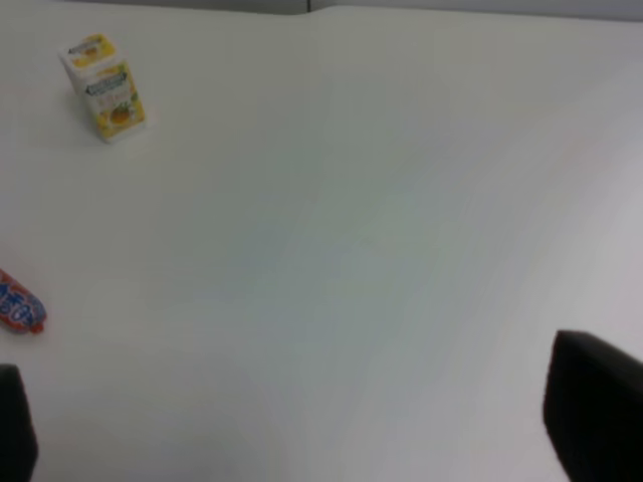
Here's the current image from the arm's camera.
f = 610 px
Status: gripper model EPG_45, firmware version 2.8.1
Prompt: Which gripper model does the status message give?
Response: EPG_45

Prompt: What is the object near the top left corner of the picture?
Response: It is a small white and yellow drink carton with fruit pictured on it.

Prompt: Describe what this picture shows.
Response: A pale, mostly empty tabletop is seen from above, with a small drink carton and a blue and red wrapped item on the left and dark gripper fingers at the lower edges.

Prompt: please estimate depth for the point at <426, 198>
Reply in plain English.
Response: Approximately 0.481 meters.

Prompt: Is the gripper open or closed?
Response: The gripper is open.

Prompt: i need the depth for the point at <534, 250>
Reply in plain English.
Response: About 0.451 meters.

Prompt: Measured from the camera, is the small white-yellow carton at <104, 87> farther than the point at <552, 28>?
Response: nope

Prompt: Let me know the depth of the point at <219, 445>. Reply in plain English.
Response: Looks like 0.370 meters.

